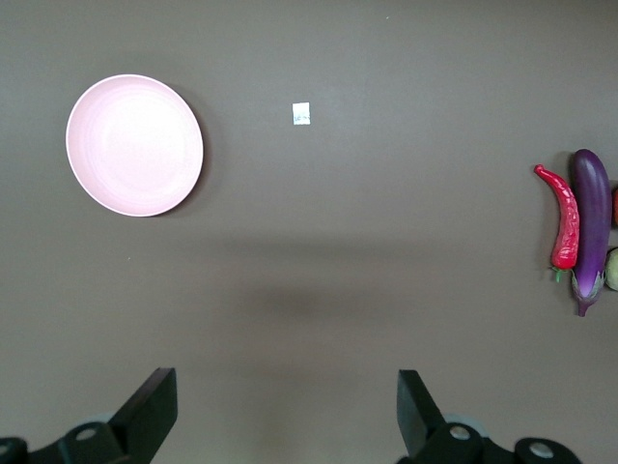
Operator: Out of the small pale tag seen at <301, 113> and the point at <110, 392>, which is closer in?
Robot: The small pale tag seen at <301, 113> is nearer.
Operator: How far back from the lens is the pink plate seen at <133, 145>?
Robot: It's roughly 21.9 inches from the lens.
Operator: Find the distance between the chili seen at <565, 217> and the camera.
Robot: I'd say 21.3 inches.
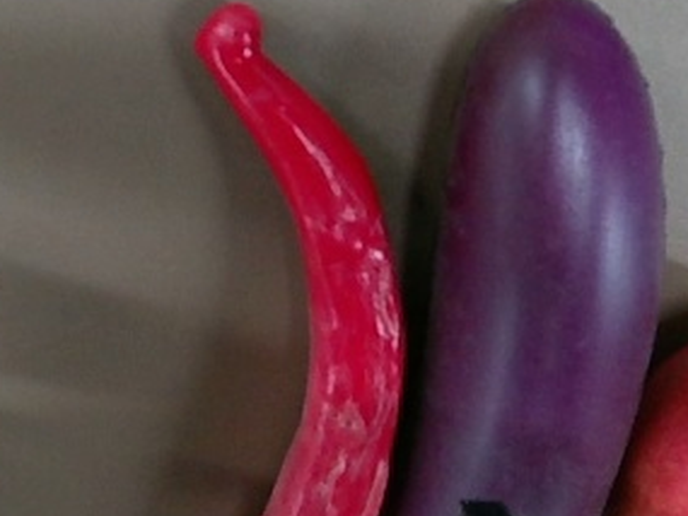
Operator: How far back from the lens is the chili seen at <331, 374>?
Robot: It's roughly 7.2 inches from the lens.
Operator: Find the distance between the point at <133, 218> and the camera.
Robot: I'd say 7.2 inches.
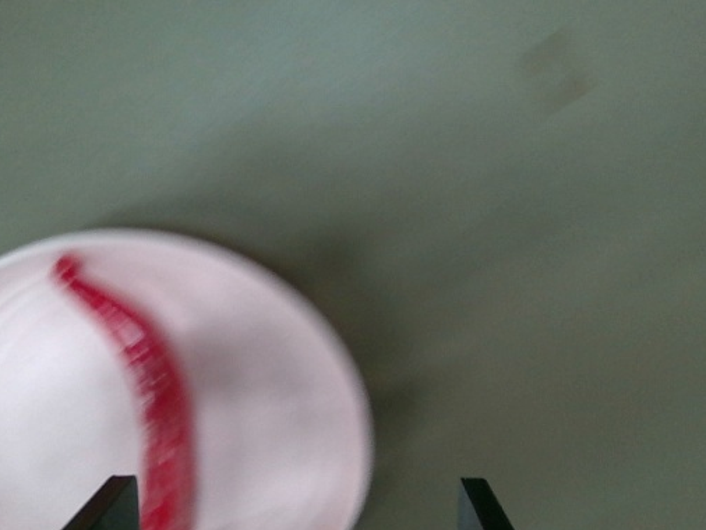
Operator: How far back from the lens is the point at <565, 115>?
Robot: It's roughly 9.5 inches from the lens.
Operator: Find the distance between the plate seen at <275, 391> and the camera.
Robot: I'd say 9.8 inches.
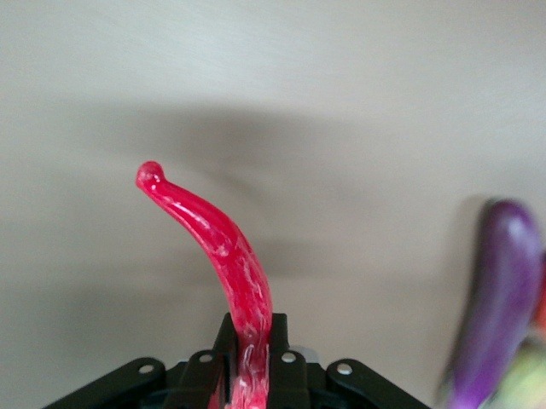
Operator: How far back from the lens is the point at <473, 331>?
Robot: It's roughly 10.8 inches from the lens.
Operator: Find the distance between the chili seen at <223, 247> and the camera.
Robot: I'd say 5.6 inches.
